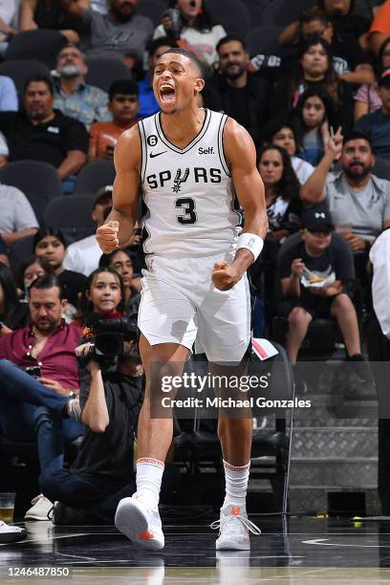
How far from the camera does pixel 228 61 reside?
17.3 meters

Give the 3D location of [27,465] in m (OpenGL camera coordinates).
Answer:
(-1.06, -1.10, -11.47)

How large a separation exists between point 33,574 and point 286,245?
24.4 ft

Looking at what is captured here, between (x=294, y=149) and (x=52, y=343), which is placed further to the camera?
(x=294, y=149)

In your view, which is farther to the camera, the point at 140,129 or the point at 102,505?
the point at 102,505

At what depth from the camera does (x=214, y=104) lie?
1705 centimetres

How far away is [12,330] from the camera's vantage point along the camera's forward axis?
42.2 ft

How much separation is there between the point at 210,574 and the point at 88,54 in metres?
14.0

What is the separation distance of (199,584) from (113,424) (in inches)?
182

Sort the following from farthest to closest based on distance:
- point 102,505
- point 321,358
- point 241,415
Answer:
point 321,358 → point 102,505 → point 241,415

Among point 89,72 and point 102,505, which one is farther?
point 89,72

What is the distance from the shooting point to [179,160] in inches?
320

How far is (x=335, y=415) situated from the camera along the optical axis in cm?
1235

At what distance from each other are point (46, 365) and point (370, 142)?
4355 mm

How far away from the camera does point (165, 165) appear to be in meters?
8.14

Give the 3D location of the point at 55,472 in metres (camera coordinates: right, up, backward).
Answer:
(-0.79, -1.02, -10.27)

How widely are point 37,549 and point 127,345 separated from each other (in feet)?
9.18

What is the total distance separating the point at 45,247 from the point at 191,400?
314 centimetres

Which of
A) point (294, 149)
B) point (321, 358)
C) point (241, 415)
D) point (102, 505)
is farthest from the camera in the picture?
point (294, 149)

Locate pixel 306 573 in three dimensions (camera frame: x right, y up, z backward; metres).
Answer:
(0.39, -0.99, -6.39)

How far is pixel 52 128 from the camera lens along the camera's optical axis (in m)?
17.2

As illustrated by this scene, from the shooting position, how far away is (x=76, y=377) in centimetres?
1189

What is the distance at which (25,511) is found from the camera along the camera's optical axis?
455 inches
